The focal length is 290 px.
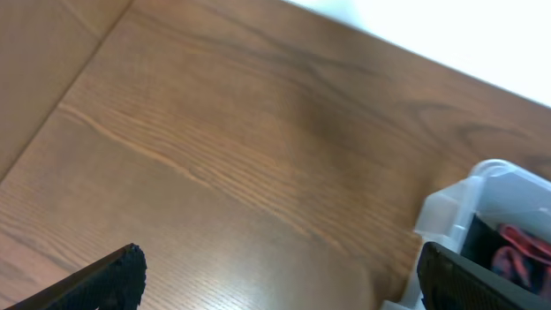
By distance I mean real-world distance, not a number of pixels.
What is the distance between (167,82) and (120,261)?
441 mm

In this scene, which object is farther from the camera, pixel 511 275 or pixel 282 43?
pixel 282 43

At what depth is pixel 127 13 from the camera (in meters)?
0.510

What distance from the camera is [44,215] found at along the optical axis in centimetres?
42.2

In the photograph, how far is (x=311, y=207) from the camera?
16.60 inches

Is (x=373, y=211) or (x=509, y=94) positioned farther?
(x=509, y=94)

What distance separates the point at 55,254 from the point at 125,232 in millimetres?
104

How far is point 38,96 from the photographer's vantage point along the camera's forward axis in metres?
0.439

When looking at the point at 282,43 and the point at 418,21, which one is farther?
the point at 282,43

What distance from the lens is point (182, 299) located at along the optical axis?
391 millimetres

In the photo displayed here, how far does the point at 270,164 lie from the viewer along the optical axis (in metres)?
0.438

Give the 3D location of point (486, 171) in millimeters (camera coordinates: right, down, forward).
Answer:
(229, 18, 307)

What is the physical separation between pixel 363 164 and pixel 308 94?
0.463 feet

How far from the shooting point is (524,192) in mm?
316

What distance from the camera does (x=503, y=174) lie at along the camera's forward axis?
0.307 m

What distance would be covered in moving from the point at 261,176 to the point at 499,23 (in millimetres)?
387

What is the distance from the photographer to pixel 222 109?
462 mm

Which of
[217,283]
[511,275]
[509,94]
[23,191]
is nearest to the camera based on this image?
[511,275]

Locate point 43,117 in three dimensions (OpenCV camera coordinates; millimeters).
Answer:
(-376, -60, 460)

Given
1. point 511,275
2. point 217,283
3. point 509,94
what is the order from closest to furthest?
point 511,275, point 217,283, point 509,94

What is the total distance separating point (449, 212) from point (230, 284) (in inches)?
11.51

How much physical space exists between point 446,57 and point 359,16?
159mm

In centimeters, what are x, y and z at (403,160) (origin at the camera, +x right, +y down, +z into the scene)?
(19.7, 0.8, 43.8)
